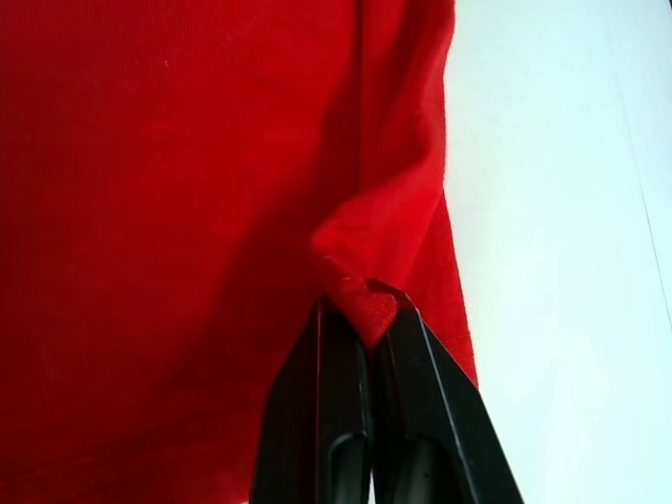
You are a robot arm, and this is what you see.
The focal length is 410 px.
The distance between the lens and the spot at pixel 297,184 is 12 cm.
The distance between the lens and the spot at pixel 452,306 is 12 cm.
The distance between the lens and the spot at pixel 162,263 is 10 cm.
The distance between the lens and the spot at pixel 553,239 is 17 cm.
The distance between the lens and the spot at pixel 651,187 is 25 cm.
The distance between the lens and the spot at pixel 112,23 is 11 cm.
